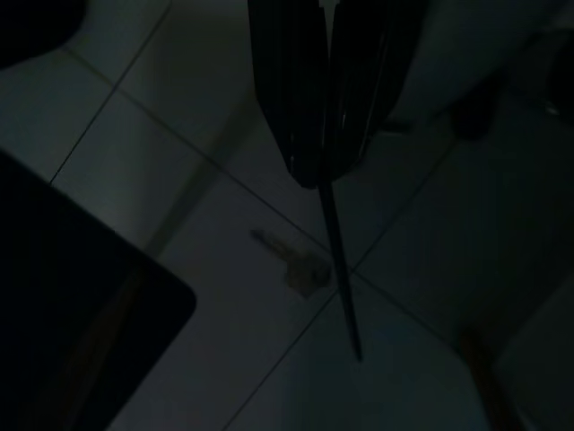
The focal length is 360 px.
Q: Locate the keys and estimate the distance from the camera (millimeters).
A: (300, 269), 737 mm
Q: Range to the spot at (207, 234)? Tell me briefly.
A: Approximately 751 mm.
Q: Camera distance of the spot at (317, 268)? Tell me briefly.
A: I'd estimate 735 mm.
